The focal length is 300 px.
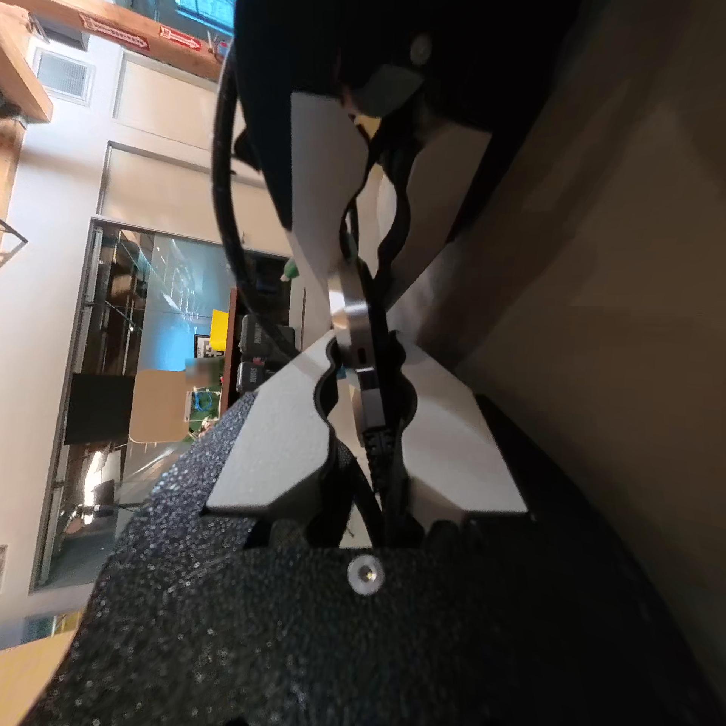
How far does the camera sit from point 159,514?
62 millimetres

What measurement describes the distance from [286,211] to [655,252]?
106mm

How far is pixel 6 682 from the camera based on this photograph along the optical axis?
0.337 metres

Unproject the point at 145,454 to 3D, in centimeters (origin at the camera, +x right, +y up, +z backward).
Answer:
(-236.9, -99.3, -331.1)

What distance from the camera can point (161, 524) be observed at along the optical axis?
0.060m

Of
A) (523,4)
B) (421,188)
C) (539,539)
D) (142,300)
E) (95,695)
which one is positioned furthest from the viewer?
(142,300)

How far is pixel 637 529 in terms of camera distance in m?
0.069

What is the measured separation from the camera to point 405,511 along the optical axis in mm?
77

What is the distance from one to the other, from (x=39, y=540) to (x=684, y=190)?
4.457 metres

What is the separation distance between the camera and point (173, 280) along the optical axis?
358.9cm

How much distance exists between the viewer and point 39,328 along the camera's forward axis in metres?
3.022

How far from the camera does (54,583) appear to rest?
290.4 centimetres

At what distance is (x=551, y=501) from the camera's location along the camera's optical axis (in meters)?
0.065

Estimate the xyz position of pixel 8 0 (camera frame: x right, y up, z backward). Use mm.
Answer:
(-2655, 2712, -2279)

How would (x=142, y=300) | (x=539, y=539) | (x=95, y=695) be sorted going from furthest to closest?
(x=142, y=300) > (x=539, y=539) > (x=95, y=695)

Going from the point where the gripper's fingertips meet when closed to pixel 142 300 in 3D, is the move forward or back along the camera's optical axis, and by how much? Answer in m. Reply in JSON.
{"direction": "forward", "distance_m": 3.292}

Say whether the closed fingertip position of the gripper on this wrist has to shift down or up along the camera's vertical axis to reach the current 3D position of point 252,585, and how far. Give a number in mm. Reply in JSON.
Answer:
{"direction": "down", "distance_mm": 50}

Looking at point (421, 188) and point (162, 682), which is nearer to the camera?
point (162, 682)

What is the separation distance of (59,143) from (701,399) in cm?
520.7

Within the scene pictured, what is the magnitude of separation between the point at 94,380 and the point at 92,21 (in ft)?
10.337

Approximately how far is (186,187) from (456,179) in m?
4.750

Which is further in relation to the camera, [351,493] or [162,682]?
[351,493]

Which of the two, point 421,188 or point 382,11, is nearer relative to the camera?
point 382,11

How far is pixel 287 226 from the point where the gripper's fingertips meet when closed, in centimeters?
6.0

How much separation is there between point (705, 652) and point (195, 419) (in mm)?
1777

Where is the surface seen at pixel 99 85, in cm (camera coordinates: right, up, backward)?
(-301.0, 317.4, -348.1)

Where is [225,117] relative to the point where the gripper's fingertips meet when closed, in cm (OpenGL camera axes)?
(-4.2, 6.0, 5.9)
